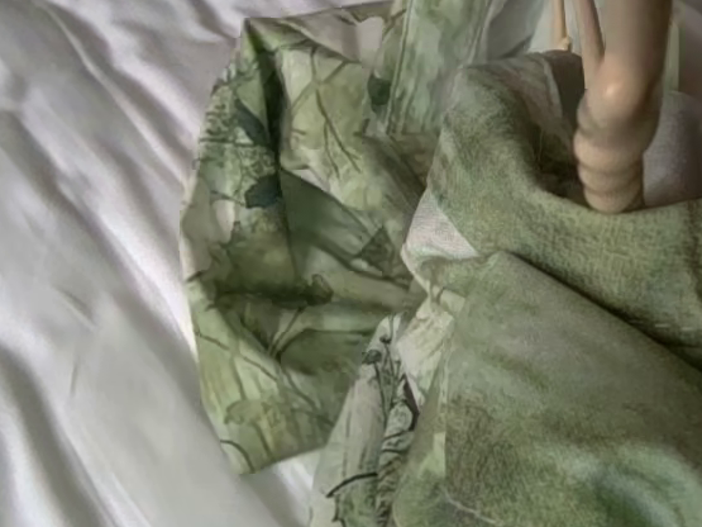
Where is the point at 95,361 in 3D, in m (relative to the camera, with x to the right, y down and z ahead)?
(-0.107, 0.043, 0.381)

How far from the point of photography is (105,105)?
0.456 meters

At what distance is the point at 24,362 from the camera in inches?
14.94

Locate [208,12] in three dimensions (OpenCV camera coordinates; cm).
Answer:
(-7.8, -14.4, 50.1)

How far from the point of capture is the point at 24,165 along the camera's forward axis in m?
0.433

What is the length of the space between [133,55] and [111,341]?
0.174 m

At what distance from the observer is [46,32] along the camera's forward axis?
0.482 metres

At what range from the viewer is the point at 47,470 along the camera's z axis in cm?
35.3

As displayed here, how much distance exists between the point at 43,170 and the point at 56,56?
0.077m

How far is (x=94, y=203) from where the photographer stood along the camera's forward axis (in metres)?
0.424

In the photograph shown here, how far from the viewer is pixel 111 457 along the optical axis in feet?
1.170

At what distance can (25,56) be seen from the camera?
0.471 meters

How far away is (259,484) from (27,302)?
0.134 meters

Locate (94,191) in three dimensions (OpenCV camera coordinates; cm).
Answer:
(-11.9, -3.4, 42.7)

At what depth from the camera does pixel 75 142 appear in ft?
1.450
